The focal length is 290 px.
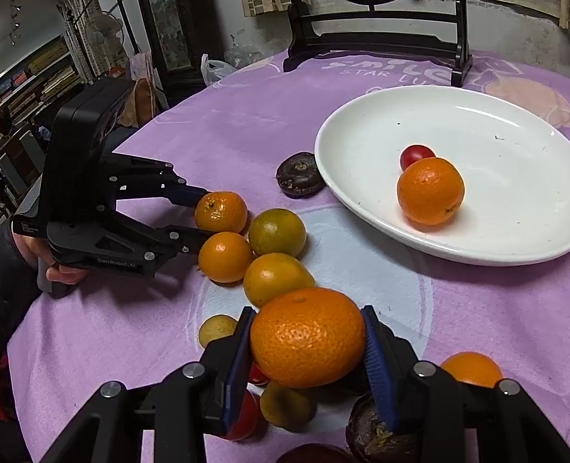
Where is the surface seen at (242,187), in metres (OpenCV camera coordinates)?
(-0.042, -0.043, 0.281)

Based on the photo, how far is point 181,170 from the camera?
1.103 ft

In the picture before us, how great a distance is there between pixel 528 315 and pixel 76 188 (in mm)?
283

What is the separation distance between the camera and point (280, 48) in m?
1.249

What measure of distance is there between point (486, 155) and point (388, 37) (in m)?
0.359

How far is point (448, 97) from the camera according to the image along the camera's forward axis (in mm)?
274

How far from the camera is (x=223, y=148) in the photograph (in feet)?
1.135

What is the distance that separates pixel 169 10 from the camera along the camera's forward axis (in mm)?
1232

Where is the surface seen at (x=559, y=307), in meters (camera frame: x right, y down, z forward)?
(0.169, 0.047, 0.117)

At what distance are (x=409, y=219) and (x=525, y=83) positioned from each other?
384 mm

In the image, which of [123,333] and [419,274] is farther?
[123,333]

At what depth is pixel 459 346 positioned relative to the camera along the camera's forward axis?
13.1cm

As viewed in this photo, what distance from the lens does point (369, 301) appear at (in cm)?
16.8

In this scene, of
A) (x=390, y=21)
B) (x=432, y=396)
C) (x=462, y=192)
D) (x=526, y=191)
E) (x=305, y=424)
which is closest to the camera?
(x=432, y=396)

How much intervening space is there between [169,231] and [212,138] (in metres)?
0.216

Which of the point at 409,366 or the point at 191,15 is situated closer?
the point at 409,366

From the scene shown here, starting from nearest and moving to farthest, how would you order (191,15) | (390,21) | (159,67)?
(390,21) → (191,15) → (159,67)

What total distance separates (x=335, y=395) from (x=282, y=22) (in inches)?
59.03

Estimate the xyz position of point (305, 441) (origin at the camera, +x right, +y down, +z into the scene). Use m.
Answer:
(0.008, 0.105, 0.120)

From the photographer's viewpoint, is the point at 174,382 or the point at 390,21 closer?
the point at 174,382

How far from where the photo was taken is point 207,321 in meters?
0.161

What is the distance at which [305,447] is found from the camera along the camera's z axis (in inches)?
3.94

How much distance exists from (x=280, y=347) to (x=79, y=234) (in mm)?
150
